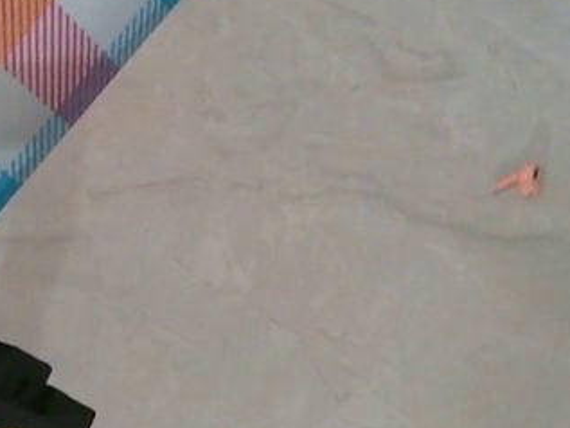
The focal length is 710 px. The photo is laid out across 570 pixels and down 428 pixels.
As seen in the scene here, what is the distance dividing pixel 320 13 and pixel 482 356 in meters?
0.347

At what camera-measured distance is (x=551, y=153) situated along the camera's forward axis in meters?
0.509

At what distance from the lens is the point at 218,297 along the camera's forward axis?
56.2cm

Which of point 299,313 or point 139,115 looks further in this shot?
point 139,115

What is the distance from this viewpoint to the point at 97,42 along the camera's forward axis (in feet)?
2.548

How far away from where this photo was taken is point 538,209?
493 millimetres

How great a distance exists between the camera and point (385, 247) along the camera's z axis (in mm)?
524

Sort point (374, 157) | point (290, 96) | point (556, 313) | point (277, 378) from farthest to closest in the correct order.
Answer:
point (290, 96)
point (374, 157)
point (277, 378)
point (556, 313)

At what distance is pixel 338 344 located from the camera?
19.82 inches

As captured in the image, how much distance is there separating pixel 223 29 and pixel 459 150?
282 mm

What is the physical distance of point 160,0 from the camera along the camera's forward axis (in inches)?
31.92

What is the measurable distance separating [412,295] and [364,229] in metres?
0.067

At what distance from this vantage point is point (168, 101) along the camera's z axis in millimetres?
690

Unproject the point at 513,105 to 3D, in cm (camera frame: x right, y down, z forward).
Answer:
(16.2, -7.7, 53.8)

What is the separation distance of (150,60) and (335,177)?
27.0 cm

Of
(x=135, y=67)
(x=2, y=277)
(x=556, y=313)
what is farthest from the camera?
(x=135, y=67)

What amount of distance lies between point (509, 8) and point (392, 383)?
0.305 m

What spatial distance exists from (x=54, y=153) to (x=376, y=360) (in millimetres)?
419

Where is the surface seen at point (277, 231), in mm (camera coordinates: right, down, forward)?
(-7, 14, 569)

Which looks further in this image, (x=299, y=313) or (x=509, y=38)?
(x=509, y=38)

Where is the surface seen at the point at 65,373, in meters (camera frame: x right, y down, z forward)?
(-0.190, 0.138, 0.588)

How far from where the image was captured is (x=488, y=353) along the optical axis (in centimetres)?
46.1

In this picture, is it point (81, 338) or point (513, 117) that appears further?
point (81, 338)
